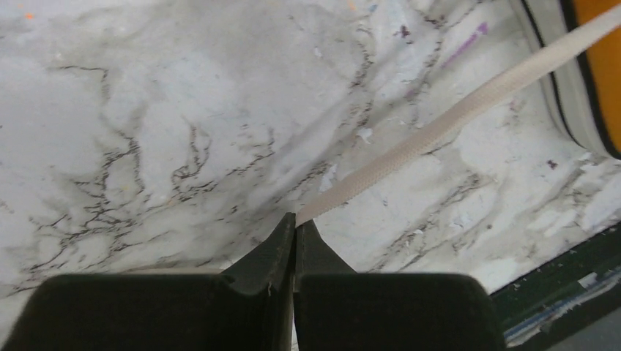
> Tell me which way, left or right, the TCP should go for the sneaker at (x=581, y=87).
Hmm, right.
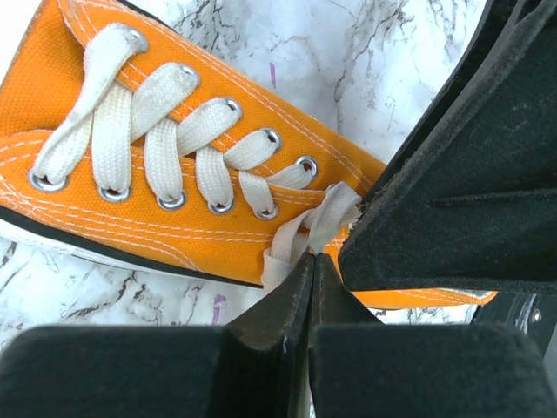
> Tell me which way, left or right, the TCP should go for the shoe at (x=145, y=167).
Hmm, left.
